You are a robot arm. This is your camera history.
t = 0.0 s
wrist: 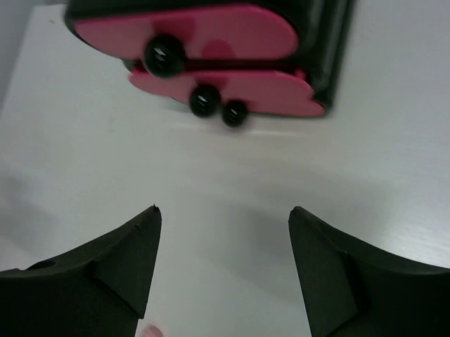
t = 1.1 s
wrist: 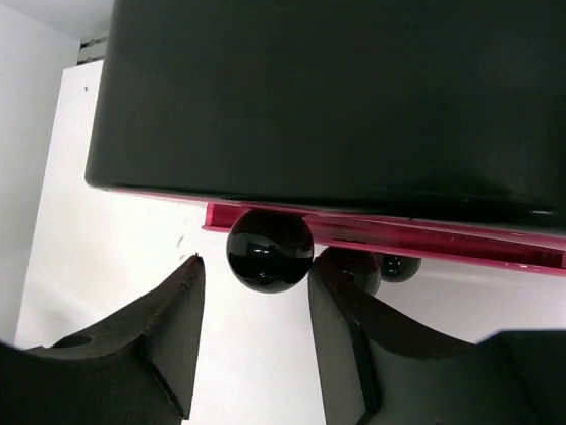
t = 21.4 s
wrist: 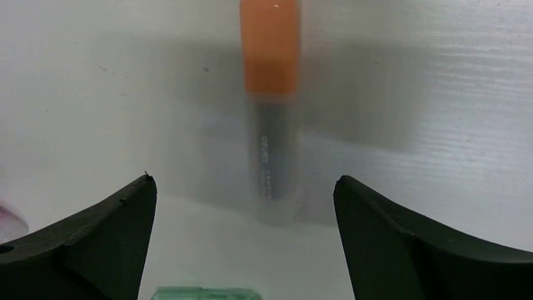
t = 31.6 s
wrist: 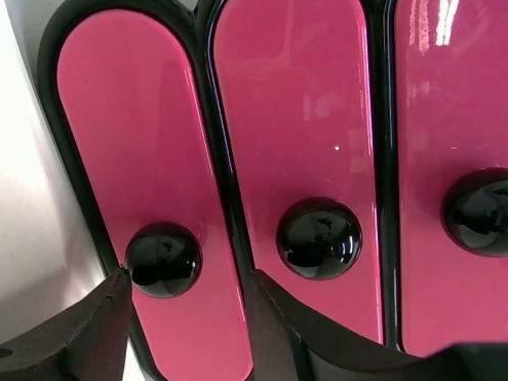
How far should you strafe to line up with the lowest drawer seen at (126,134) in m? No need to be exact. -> I'd say 0.02 metres to the left.
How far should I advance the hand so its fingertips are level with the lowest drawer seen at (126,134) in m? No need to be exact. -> Around 0.04 metres to go.
